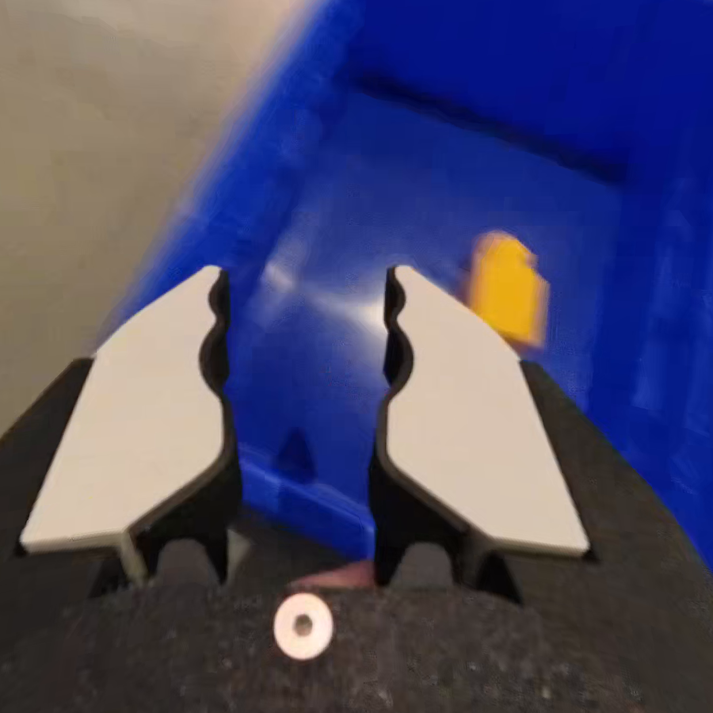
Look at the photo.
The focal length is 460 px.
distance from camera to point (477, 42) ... 10.5 inches.
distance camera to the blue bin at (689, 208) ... 9.7 inches.
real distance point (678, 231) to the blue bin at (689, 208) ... 0.5 inches.
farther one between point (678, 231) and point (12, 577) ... Point (678, 231).
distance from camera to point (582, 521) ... 2.8 inches.
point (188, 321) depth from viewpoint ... 3.8 inches.
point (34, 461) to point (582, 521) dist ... 3.1 inches.
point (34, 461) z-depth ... 2.7 inches.
